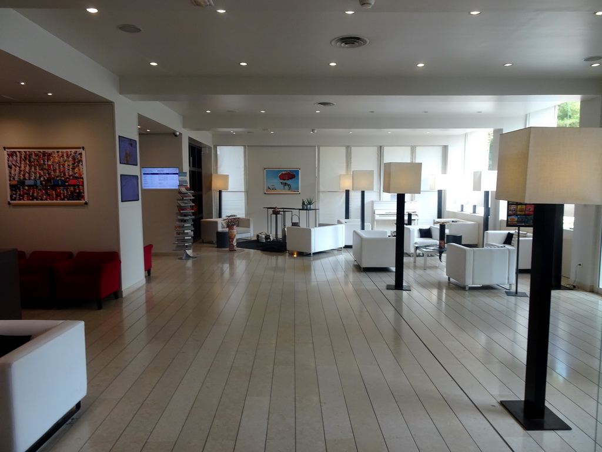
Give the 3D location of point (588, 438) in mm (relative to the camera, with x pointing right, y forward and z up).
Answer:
(1947, 2779, -1441)

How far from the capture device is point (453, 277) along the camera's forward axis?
723 cm

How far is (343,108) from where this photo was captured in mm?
8812

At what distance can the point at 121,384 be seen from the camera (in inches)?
140

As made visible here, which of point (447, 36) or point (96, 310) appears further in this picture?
point (96, 310)

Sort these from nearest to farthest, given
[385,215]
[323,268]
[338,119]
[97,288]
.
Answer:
1. [97,288]
2. [323,268]
3. [338,119]
4. [385,215]

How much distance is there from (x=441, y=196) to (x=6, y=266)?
1193cm

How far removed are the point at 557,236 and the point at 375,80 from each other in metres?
4.33

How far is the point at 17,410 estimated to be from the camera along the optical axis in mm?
2438

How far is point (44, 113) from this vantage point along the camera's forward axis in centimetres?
597

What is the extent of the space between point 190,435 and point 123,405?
2.44 ft

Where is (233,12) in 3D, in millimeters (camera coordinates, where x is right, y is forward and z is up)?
(-640, 3861, 2007)

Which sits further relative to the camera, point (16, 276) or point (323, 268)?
point (323, 268)

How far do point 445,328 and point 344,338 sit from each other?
132cm

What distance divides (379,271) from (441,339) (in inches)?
151

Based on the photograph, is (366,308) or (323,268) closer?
(366,308)

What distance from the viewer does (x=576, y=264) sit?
7191mm

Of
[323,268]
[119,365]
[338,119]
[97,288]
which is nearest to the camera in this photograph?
[119,365]

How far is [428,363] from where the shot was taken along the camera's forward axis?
3965 mm

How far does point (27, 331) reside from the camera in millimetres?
3080

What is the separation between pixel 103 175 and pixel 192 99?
6.07ft

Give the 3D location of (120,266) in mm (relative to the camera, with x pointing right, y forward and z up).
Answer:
(-2744, 6223, -611)

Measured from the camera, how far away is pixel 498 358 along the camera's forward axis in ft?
13.5
